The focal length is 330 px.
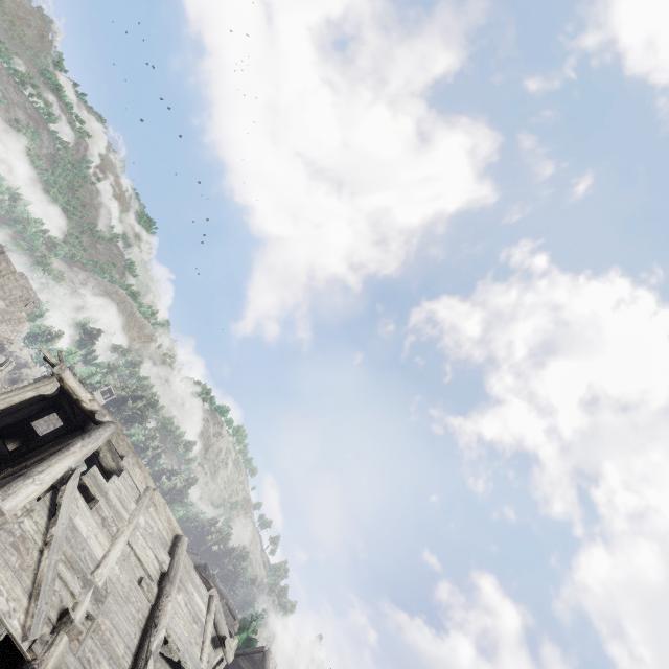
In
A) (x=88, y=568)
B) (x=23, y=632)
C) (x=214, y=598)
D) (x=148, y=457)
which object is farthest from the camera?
(x=148, y=457)

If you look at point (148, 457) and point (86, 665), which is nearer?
point (86, 665)

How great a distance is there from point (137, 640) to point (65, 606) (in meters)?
2.37

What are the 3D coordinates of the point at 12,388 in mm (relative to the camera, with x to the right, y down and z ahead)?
(-30790, 5140, 31938)

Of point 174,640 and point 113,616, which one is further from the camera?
point 174,640

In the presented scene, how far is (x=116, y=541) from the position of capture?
28.0ft

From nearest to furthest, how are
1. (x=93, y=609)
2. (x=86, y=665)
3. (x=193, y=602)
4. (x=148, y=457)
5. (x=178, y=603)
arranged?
(x=86, y=665) → (x=93, y=609) → (x=178, y=603) → (x=193, y=602) → (x=148, y=457)

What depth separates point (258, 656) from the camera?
63.1 feet

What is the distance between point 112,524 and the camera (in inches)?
348

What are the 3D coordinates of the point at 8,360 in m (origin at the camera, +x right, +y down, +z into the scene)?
(-31.24, 2.46, 32.09)

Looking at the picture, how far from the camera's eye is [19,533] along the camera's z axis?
621 cm

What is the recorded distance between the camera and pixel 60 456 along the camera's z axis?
324 inches

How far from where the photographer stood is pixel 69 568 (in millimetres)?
6816

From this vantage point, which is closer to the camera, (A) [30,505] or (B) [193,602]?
(A) [30,505]

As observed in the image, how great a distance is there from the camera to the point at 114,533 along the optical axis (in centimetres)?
875

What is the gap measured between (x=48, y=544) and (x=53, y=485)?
1449 mm

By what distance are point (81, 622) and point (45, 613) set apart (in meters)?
0.89

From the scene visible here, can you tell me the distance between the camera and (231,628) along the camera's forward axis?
30156mm

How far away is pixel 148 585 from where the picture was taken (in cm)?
892

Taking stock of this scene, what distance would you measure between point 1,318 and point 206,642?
3750cm

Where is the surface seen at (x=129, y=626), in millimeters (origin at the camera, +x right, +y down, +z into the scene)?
(-4704, 6691, 7660)

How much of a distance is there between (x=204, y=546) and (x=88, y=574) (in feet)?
273

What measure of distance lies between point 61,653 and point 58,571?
138cm
